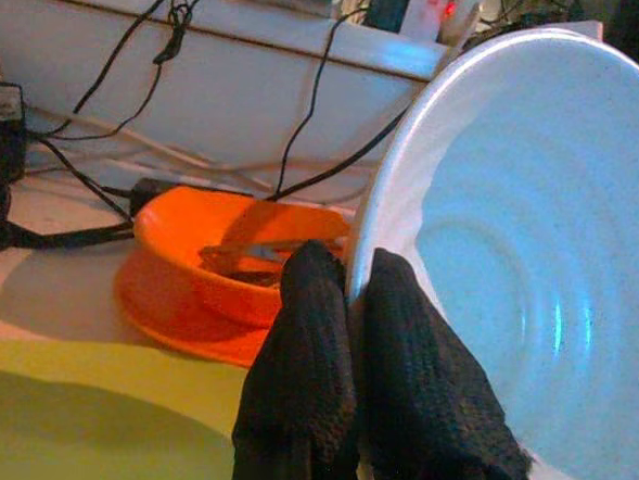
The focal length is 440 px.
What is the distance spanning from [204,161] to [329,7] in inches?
8.45

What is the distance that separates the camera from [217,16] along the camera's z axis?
45.2 cm

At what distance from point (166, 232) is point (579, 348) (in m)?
0.274

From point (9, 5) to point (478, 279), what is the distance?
56.8 centimetres

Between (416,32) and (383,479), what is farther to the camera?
(416,32)

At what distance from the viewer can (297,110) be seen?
49.2cm

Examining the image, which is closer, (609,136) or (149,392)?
(609,136)

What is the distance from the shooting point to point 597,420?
0.497 feet

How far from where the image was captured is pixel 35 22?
1.534ft

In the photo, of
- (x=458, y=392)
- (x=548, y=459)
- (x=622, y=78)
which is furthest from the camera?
(x=548, y=459)

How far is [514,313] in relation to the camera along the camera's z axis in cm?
16.4

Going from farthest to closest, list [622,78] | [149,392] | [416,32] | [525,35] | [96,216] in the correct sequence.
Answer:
1. [416,32]
2. [96,216]
3. [149,392]
4. [622,78]
5. [525,35]

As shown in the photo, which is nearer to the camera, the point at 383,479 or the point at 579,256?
the point at 383,479

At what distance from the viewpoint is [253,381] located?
0.066 m

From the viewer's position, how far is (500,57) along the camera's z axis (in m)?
0.106

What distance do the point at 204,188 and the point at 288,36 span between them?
19.0 cm

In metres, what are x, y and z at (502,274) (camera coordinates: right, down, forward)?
(0.067, 0.013, 0.162)

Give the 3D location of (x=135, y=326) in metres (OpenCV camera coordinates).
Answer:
(-0.113, 0.053, 0.263)

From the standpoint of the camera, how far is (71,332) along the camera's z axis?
0.892 feet

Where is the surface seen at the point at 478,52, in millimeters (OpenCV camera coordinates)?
(35, -41, 97)

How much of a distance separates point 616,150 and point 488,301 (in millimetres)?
65

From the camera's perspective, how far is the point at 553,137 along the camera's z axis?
14.4 cm

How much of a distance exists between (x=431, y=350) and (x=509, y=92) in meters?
0.092
